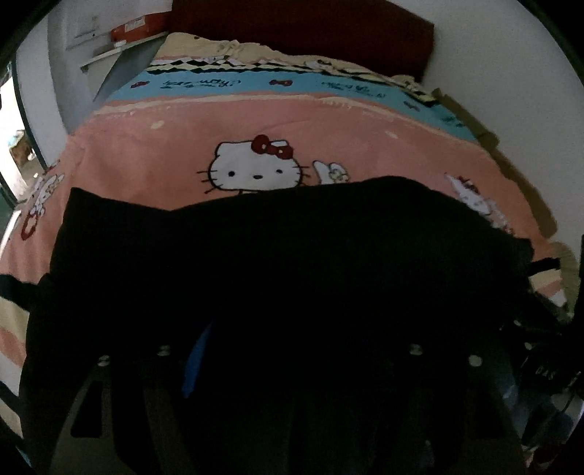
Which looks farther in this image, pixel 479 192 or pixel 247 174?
pixel 479 192

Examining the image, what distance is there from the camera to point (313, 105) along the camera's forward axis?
478 mm

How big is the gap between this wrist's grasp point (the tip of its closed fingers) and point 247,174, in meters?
0.220

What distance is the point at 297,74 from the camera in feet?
2.038

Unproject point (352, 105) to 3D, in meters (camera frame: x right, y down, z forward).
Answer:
(0.180, -0.400, 0.531)

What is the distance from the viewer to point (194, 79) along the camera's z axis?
1.726ft

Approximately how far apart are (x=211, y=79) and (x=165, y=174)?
501 millimetres

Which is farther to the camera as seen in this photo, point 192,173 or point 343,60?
point 343,60

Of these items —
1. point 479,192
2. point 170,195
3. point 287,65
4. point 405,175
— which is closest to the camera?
point 170,195

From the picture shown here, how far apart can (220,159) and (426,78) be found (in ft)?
4.788

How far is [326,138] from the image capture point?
393 millimetres

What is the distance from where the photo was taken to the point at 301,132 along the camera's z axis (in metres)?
0.391

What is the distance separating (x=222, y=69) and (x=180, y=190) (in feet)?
2.143

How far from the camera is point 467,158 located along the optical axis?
542mm

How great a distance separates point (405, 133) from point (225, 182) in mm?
519

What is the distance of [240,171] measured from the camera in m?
0.296

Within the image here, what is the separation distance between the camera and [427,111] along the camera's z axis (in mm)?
712

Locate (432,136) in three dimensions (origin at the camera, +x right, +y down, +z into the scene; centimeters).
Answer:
(47.0, -35.8, 56.4)

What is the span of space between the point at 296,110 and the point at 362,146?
0.570 ft

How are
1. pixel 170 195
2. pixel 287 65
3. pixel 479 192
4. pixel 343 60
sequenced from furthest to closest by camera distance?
pixel 343 60
pixel 287 65
pixel 479 192
pixel 170 195

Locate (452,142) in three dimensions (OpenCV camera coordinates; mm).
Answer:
(591, -374, 587)

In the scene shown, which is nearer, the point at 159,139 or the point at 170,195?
the point at 170,195

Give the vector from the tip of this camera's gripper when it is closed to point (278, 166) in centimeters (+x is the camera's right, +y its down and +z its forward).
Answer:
(-1.6, -15.2, 18.8)

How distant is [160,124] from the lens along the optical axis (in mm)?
340

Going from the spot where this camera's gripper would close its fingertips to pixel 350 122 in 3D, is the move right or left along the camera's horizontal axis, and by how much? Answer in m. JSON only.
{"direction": "right", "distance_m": 0.146}

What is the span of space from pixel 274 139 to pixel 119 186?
0.864 feet
